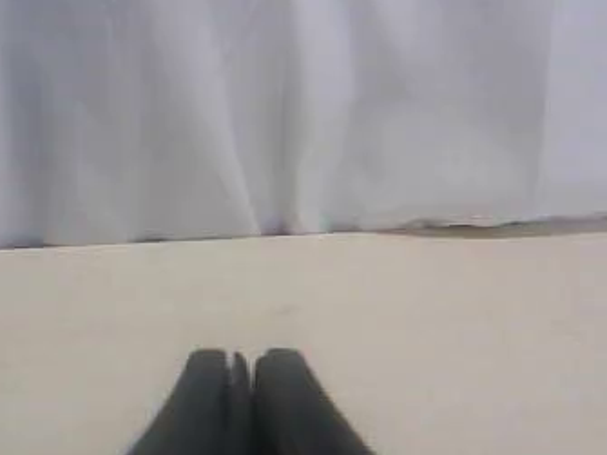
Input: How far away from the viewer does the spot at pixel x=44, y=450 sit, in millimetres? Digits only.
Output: 473
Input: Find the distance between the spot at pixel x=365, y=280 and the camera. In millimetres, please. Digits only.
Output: 635
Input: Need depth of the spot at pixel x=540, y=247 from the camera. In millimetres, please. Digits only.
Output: 673
